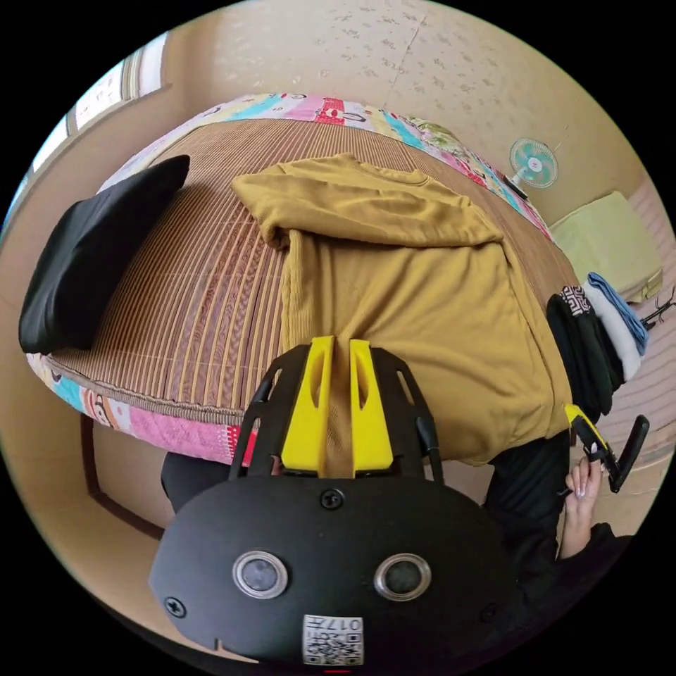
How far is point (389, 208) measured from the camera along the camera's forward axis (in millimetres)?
270

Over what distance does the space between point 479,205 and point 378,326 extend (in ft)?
2.133

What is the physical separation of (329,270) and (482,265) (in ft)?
1.008

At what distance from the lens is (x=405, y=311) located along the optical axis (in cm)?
23.0

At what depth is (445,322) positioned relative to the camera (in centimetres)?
24.1

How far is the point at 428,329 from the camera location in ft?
0.752

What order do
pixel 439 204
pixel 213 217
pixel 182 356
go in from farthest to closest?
1. pixel 439 204
2. pixel 213 217
3. pixel 182 356

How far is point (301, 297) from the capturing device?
190mm

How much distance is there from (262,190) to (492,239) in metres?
0.458

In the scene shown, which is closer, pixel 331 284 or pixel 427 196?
pixel 331 284

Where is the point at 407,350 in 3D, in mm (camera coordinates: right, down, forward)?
(72, 6, 208)

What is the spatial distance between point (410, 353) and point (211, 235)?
0.303 metres

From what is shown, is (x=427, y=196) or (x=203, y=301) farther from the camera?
(x=427, y=196)

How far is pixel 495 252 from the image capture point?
324mm

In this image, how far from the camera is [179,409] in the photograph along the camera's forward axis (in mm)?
149

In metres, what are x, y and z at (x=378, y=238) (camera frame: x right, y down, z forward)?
(0.049, -0.140, 0.238)

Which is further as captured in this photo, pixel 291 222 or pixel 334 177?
pixel 334 177

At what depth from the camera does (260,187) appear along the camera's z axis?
21.3 cm

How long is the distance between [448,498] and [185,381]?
22.0 centimetres

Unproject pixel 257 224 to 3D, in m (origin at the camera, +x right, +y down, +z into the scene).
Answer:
(-0.119, -0.169, 0.238)

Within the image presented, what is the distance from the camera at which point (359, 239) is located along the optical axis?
0.230 metres

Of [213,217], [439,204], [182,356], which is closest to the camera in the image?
[182,356]

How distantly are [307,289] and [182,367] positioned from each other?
0.153 meters
